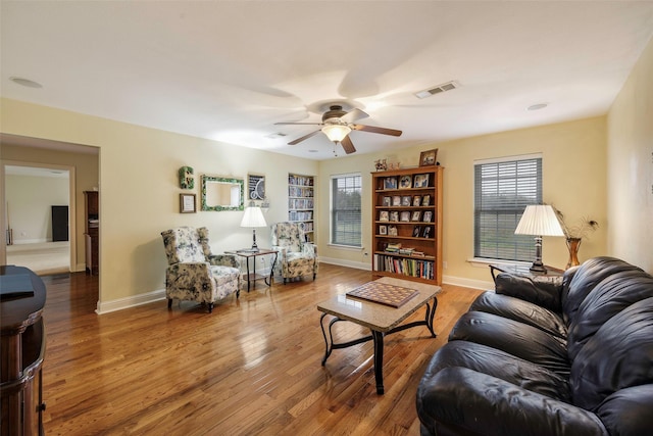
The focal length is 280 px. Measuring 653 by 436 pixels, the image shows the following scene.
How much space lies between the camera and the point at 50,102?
2.97 metres

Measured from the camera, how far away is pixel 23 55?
207 centimetres

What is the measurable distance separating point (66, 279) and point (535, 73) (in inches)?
292

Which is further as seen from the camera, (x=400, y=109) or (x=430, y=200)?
(x=430, y=200)

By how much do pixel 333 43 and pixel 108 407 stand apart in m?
2.85

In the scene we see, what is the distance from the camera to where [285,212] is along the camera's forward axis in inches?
228

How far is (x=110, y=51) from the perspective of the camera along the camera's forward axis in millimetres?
2018

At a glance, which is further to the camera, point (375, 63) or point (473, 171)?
point (473, 171)

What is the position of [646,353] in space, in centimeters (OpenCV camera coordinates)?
(112, 48, 97)

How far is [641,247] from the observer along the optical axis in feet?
6.99

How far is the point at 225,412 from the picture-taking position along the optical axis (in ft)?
5.80

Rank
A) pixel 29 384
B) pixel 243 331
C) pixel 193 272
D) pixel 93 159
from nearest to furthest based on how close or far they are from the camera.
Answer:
pixel 29 384
pixel 243 331
pixel 193 272
pixel 93 159

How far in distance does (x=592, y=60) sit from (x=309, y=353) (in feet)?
10.8

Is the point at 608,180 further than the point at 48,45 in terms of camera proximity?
Yes

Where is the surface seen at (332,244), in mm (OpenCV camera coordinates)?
(129, 610, 6371)

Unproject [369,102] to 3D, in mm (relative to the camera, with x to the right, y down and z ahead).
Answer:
(458, -1217, 2924)

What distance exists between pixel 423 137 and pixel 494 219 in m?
1.67

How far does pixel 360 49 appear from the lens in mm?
1986

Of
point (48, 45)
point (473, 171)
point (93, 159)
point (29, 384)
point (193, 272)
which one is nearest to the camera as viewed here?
point (29, 384)

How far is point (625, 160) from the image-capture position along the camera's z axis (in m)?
2.53

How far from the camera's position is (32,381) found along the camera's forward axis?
828 millimetres

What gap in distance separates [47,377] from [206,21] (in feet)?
9.28

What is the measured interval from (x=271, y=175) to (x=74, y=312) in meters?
3.53
